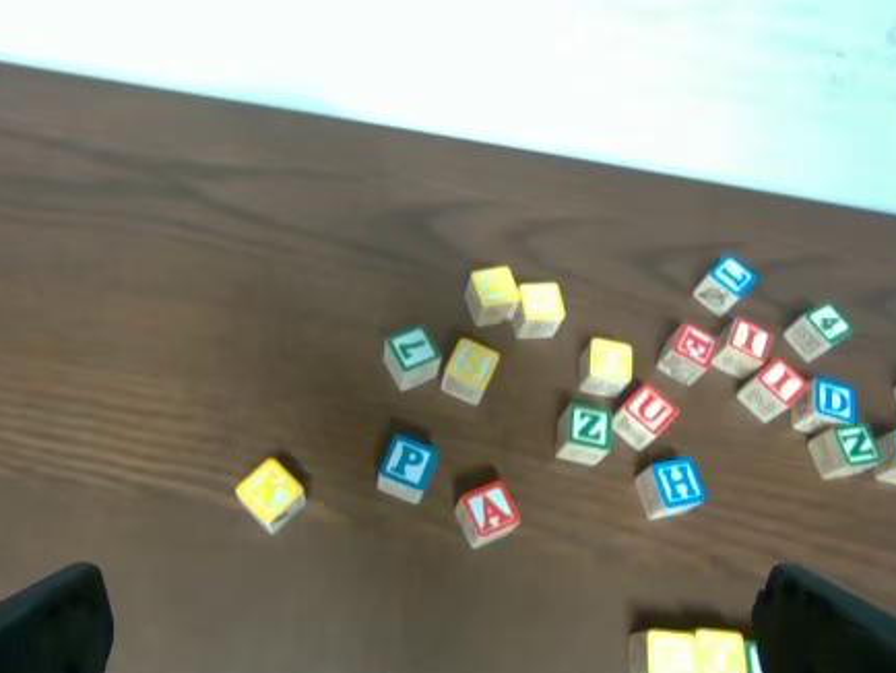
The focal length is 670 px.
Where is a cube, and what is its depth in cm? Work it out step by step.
Location: (407, 467)
Opposite edges: (395, 497), (418, 442)
Apparent span = sqrt((418 - 395)**2 + (497 - 442)**2) = 60 px
Physical span ~ 3.9 cm
Distance = focal length * physical span / apparent span = 670 * 3.9 / 60 = 43.5 cm
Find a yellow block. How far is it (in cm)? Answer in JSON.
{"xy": [719, 645], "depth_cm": 39.5}
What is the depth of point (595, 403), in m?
0.49
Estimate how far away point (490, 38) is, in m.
0.51
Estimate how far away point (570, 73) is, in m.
0.53
